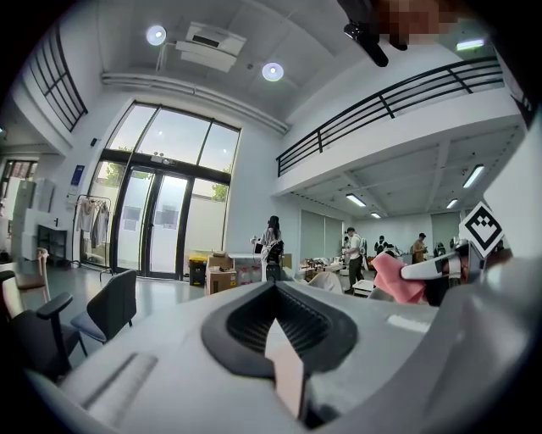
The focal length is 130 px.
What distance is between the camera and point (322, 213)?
14.782 ft

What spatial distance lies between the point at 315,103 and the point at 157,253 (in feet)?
16.59

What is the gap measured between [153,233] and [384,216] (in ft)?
24.53

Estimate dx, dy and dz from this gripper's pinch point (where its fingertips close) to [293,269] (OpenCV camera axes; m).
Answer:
(0.586, 1.394, 3.401)

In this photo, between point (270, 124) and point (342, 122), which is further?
point (270, 124)

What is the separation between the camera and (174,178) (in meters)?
2.36

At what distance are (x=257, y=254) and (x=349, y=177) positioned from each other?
7.622ft

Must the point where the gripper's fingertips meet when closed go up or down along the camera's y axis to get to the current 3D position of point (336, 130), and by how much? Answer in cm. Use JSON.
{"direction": "up", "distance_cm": 180.0}

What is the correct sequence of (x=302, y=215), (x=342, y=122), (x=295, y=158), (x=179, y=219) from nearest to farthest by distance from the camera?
(x=342, y=122), (x=179, y=219), (x=295, y=158), (x=302, y=215)

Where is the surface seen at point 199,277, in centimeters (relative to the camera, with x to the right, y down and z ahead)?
(-141.9, 112.8, 217.2)

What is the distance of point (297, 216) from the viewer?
12.544 ft

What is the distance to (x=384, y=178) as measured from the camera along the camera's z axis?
7.442 ft

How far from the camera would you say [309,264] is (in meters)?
3.85

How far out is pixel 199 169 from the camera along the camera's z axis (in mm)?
2624

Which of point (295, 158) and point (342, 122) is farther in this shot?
point (295, 158)

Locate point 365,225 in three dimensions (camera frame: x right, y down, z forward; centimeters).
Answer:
(412.4, 24.7, 499.3)

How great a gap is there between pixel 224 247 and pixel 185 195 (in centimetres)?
143.7

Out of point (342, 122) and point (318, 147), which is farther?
point (318, 147)

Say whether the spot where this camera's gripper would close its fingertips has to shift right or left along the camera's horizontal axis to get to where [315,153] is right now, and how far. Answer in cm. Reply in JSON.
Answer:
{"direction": "right", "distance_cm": 91.5}

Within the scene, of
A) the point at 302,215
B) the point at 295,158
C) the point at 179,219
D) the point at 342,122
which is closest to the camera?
the point at 342,122

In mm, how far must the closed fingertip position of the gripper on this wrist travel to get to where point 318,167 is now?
2492

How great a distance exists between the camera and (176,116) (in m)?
2.33

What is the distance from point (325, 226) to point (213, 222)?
3819 mm

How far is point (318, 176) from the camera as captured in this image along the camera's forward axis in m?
2.27

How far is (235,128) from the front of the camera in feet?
10.43

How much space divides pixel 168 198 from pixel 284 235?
2963 mm

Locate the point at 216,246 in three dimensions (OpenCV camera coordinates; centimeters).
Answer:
(-126.1, 60.1, 271.4)
